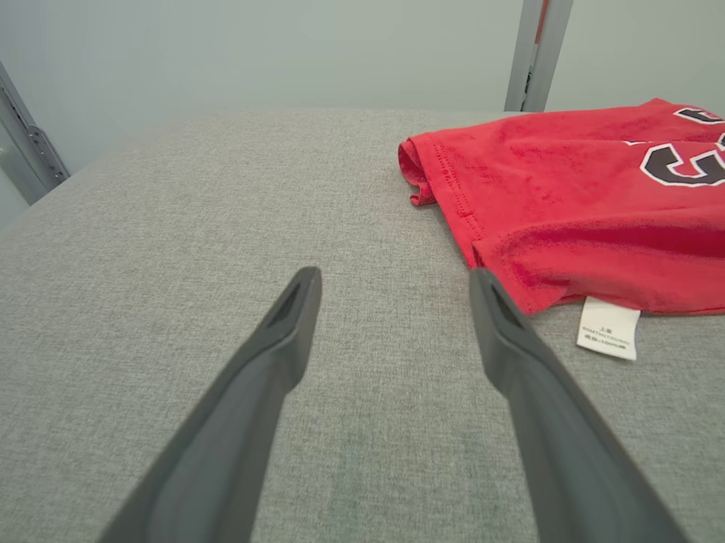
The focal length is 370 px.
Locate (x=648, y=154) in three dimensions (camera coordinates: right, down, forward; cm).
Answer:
(18.9, -7.8, 22.4)

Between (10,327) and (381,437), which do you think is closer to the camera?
(381,437)

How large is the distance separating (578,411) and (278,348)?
2.30 inches

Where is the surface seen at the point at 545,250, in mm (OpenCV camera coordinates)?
(92, -11, 178)

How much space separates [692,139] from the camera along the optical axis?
0.246 meters

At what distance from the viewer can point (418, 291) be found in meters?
0.200

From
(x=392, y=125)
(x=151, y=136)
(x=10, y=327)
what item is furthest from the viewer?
(x=151, y=136)

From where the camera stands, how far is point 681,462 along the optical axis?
136 mm

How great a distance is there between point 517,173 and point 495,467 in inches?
6.89

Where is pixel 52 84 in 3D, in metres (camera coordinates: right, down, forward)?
(-0.611, -0.371, 0.723)

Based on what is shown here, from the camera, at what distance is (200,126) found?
402 mm

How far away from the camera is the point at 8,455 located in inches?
6.25

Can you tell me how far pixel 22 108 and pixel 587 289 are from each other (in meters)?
1.041

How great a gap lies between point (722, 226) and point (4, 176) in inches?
40.18

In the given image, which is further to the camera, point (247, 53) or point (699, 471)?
point (247, 53)

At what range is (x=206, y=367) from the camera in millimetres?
180

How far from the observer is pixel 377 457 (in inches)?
5.86

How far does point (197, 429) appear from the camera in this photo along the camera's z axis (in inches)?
2.50

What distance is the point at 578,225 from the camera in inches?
6.92

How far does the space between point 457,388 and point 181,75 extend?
0.774 m

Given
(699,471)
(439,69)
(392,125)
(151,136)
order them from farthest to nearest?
1. (439,69)
2. (151,136)
3. (392,125)
4. (699,471)

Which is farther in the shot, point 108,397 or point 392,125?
point 392,125

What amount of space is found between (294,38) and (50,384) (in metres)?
0.638
